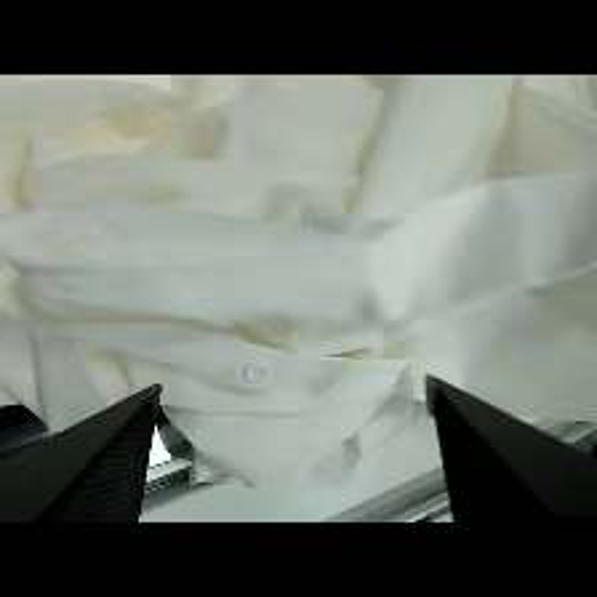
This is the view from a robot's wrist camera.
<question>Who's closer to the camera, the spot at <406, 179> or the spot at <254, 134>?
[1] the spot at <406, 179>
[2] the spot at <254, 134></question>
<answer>[2] the spot at <254, 134></answer>
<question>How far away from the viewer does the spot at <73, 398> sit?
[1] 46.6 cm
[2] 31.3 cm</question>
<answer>[2] 31.3 cm</answer>
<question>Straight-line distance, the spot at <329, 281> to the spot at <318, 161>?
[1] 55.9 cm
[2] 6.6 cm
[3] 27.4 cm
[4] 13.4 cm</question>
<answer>[2] 6.6 cm</answer>
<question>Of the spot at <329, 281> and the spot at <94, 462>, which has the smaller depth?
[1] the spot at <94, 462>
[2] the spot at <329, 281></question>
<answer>[1] the spot at <94, 462></answer>
